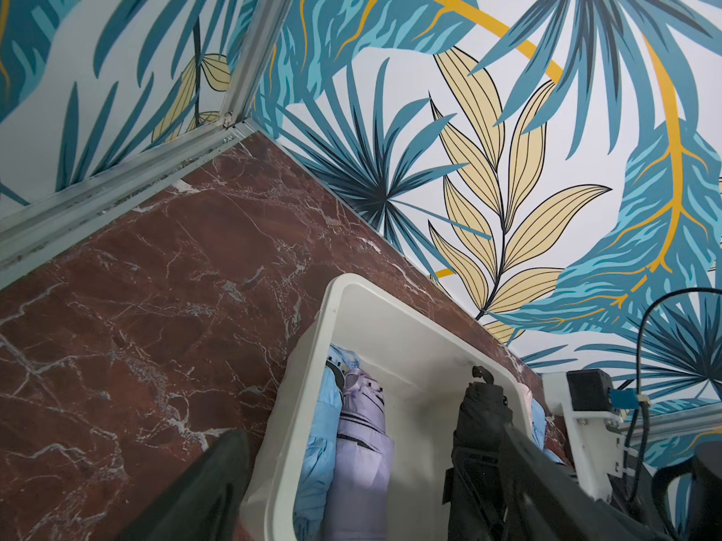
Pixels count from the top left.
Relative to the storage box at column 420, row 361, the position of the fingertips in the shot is lower.
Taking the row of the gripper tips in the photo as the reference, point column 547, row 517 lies below it.
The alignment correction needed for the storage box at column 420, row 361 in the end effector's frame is 7 cm right and 19 cm down.
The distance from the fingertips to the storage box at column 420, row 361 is 31 cm.
